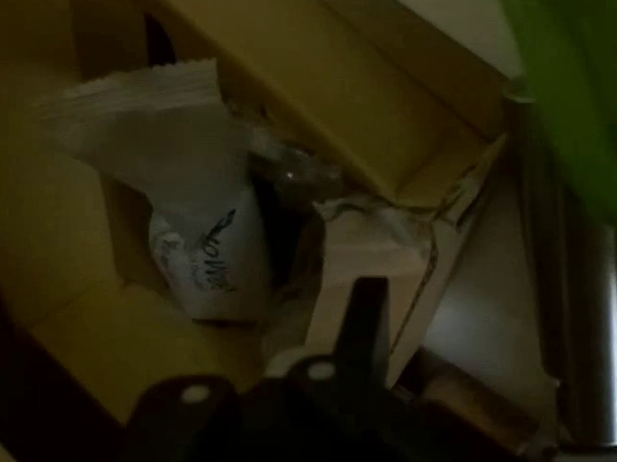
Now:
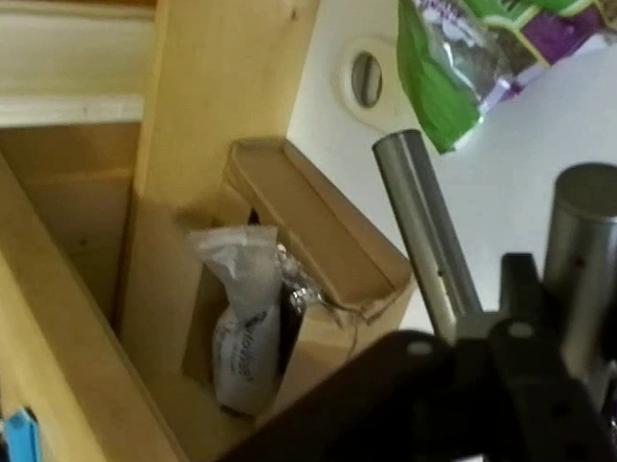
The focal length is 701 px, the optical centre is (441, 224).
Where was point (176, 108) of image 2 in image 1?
out of view
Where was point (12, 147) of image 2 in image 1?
out of view
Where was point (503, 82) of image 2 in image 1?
out of view
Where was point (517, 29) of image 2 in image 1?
out of view
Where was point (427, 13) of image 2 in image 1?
out of view
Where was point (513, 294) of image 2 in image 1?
on the gripper
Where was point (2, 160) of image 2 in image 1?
out of view
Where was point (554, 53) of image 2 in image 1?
out of view
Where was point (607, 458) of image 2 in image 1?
on the gripper
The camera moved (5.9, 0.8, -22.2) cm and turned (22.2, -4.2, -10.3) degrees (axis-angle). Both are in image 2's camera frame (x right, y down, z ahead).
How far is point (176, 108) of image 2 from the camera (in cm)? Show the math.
Match in image 1: out of view, so can't triangulate
Estimated depth ≈ 41.3 cm
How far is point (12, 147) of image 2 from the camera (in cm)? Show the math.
Match in image 1: out of view, so can't triangulate
Estimated depth ≈ 41.2 cm
